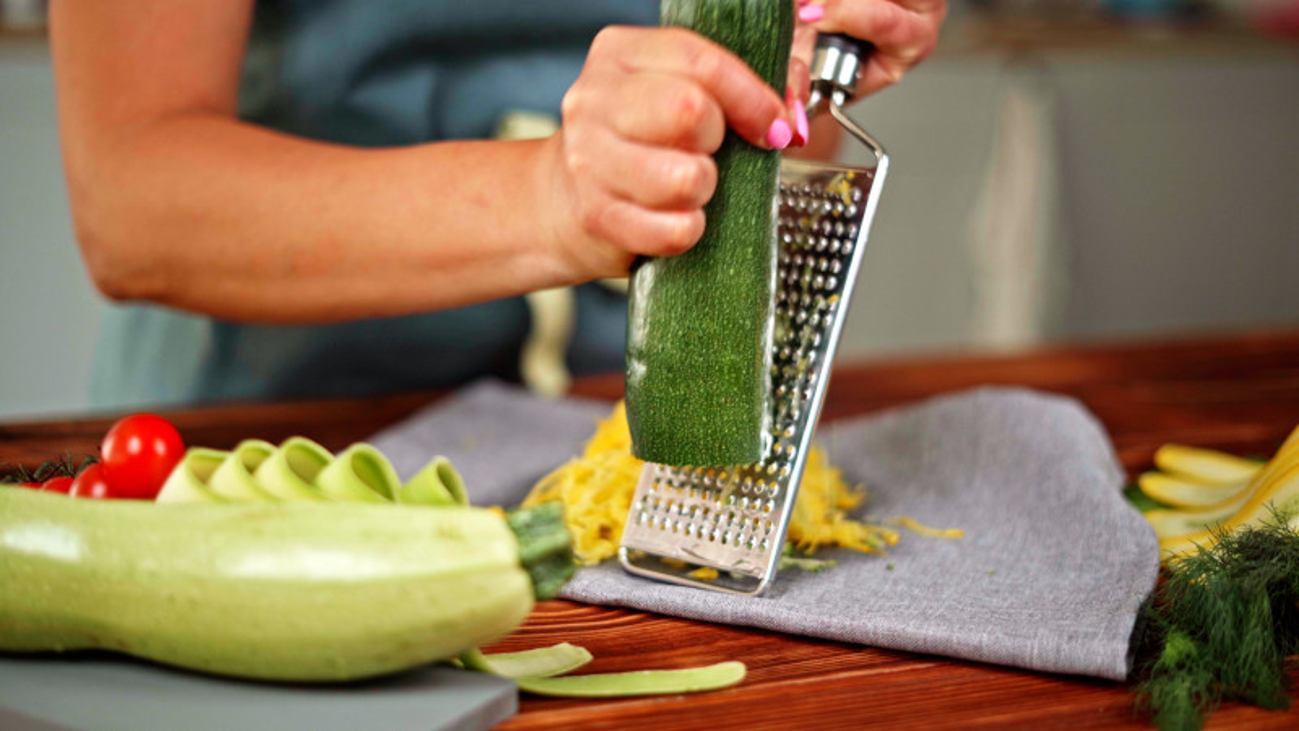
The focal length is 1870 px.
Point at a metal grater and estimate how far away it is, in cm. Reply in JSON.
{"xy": [799, 372], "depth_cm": 73.9}
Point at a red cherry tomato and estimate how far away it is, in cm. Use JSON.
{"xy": [140, 455], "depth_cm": 61.8}
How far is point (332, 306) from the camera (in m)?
0.83
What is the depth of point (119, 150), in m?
0.84
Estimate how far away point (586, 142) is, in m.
0.66
